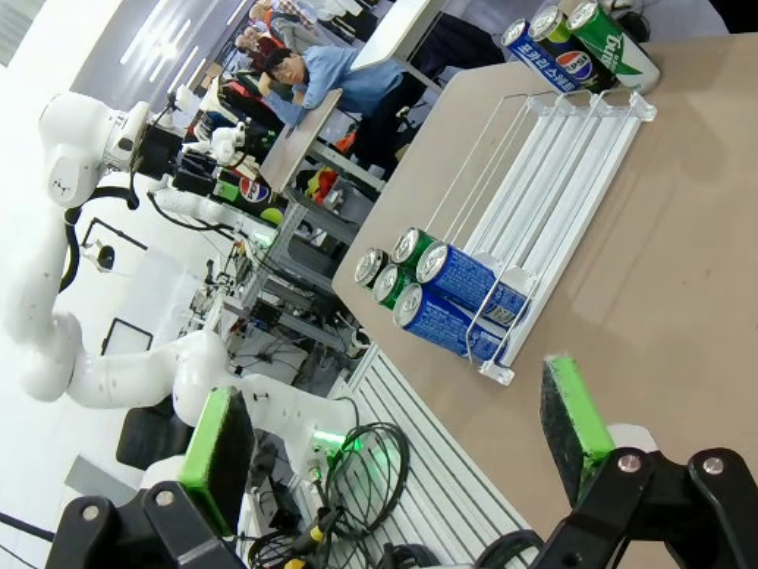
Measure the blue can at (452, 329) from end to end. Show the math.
True size ~ 13.0 cm
Edge pixels: (397, 299), (495, 353)
Size in pixels = sqrt((495 - 397)**2 + (353 - 299)**2) = 112 px
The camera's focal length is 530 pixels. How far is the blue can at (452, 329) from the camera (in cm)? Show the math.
Distance = focal length * true size / size in pixels = 530 * 13.0 / 112 = 61.5 cm
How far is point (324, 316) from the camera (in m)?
3.127
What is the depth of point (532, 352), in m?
0.587
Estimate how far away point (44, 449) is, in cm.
292.4
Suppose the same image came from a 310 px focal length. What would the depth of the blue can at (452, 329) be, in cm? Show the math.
Distance = focal length * true size / size in pixels = 310 * 13.0 / 112 = 36.0 cm
